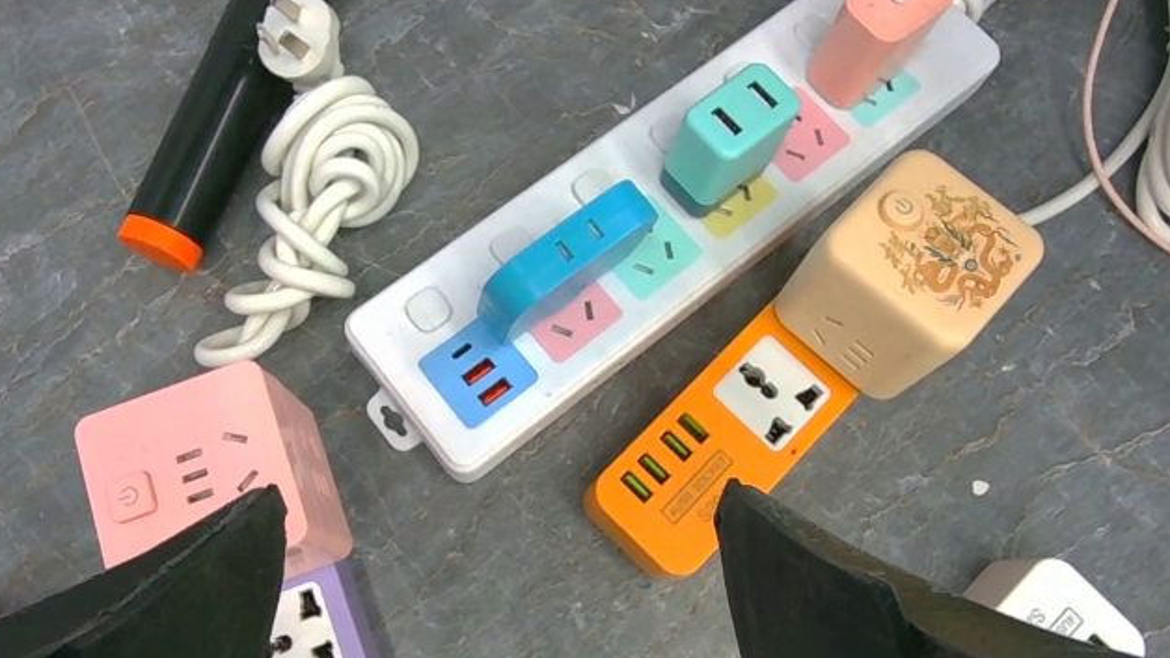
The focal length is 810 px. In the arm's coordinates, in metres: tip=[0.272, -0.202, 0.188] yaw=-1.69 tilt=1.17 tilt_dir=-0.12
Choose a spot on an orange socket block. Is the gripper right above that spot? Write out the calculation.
Orange socket block: pixel (718, 440)
Going straight down, the gripper lands at: (506, 582)
Error right in the picture ≈ 0.079 m
Error up in the picture ≈ 0.049 m
Picture right, in the arm's axes = (cos(yaw), sin(yaw)) = (cos(-1.69), sin(-1.69)) = (-0.119, -0.993)
Picture up, in the arm's axes = (-sin(yaw), cos(yaw)) = (0.993, -0.119)
Move = error right · picture right + error up · picture up = 0.079 · (-0.119, -0.993) + 0.049 · (0.993, -0.119) = (0.039, -0.084) m
New position = tip + move = (0.272, -0.202) + (0.039, -0.084) = (0.311, -0.286) m
Distance to move = √(0.039² + (-0.084)²) = 0.093 m
Lined up (within 0.02 m)? 0.093 ≥ 0.02, so no
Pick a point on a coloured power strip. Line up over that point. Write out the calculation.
Coloured power strip: pixel (476, 390)
Going straight down, the gripper lands at: (506, 582)
Error right in the picture ≈ -0.011 m
Error up in the picture ≈ 0.068 m
Picture right, in the arm's axes = (cos(yaw), sin(yaw)) = (cos(-1.69), sin(-1.69)) = (-0.119, -0.993)
Picture up, in the arm's axes = (-sin(yaw), cos(yaw)) = (0.993, -0.119)
Move = error right · picture right + error up · picture up = -0.011 · (-0.119, -0.993) + 0.068 · (0.993, -0.119) = (0.069, 0.003) m
New position = tip + move = (0.272, -0.202) + (0.069, 0.003) = (0.341, -0.199) m
Distance to move = √(0.069² + 0.003²) = 0.069 m
Lined up before moving (within 0.02 m)? 0.069 ≥ 0.02, so no
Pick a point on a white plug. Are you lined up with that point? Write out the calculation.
White plug: pixel (300, 27)
Going straight down, the gripper lands at: (506, 582)
Error right in the picture ≈ -0.081 m
Error up in the picture ≈ 0.212 m
Picture right, in the arm's axes = (cos(yaw), sin(yaw)) = (cos(-1.69), sin(-1.69)) = (-0.119, -0.993)
Picture up, in the arm's axes = (-sin(yaw), cos(yaw)) = (0.993, -0.119)
Move = error right · picture right + error up · picture up = -0.081 · (-0.119, -0.993) + 0.212 · (0.993, -0.119) = (0.220, 0.055) m
New position = tip + move = (0.272, -0.202) + (0.220, 0.055) = (0.492, -0.147) m
Distance to move = √(0.220² + 0.055²) = 0.227 m
Lined up (within 0.02 m)? 0.227 ≥ 0.02, so no
